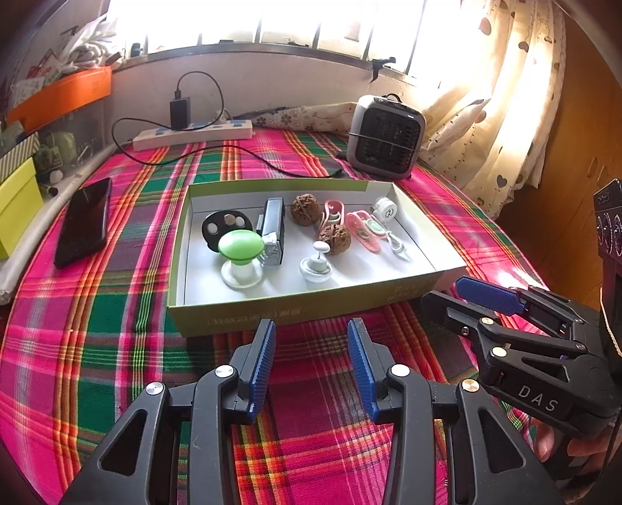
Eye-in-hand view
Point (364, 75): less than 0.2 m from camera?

No.

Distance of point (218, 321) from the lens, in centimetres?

13.4 cm.

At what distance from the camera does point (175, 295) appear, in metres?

0.133 m.

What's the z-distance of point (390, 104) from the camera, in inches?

11.5 in.

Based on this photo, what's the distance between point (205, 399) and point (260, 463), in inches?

3.0 in.

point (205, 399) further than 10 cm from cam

No.

